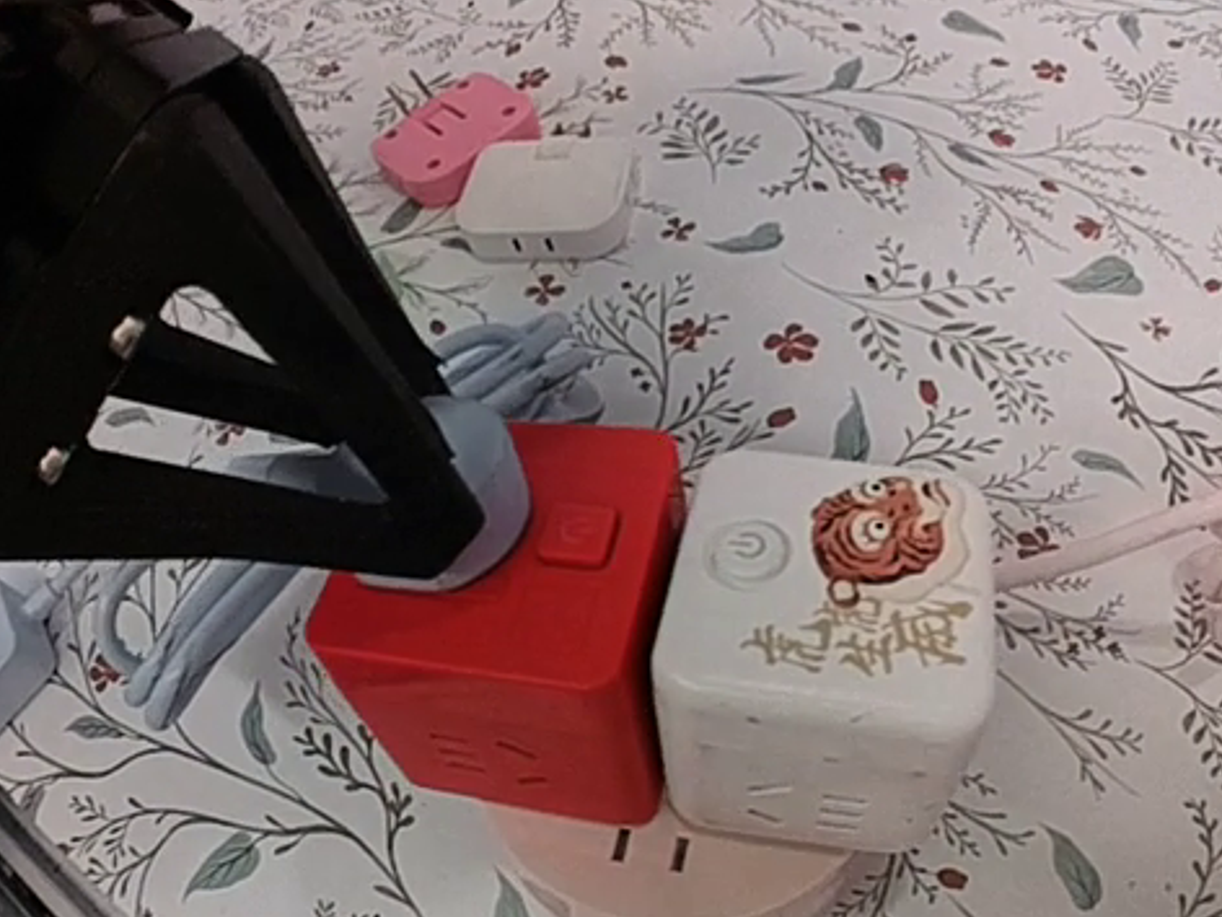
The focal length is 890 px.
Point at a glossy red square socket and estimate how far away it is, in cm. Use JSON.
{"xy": [503, 687], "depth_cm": 14.4}
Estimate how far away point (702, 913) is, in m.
0.17
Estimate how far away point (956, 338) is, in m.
0.27
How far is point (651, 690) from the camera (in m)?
0.15
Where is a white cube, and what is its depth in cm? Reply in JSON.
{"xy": [827, 641], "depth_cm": 13.8}
